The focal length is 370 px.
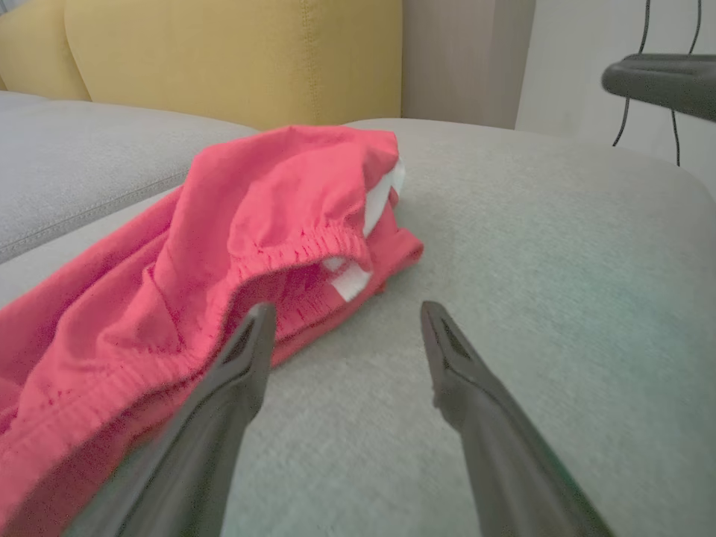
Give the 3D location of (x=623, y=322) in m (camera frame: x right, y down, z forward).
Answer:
(0.147, 0.030, 0.202)

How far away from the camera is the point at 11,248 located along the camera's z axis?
1.317ft

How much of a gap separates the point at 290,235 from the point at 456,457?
0.115m

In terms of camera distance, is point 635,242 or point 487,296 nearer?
point 487,296

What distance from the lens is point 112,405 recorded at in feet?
0.385

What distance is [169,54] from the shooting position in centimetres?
83.7

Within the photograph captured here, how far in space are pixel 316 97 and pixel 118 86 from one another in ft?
2.612

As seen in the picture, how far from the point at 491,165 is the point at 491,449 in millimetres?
347

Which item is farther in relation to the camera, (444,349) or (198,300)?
(198,300)

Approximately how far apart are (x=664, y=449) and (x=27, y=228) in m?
0.605

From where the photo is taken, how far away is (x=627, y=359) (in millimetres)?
183

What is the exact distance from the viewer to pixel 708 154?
2.546 ft

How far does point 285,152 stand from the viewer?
22.7 centimetres

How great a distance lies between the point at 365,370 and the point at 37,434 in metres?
0.120

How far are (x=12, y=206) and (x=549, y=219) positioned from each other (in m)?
0.601

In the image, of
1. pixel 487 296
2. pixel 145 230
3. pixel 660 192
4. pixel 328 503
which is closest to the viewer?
pixel 328 503

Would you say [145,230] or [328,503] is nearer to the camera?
[328,503]

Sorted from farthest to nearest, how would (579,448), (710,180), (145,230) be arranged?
(710,180)
(145,230)
(579,448)

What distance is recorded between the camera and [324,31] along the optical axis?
627 mm

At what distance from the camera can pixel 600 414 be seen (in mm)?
158

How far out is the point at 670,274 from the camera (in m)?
0.237

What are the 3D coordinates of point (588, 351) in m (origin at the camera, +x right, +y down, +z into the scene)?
(0.117, 0.042, 0.184)

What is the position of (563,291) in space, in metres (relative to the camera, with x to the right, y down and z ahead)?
(0.122, 0.014, 0.218)
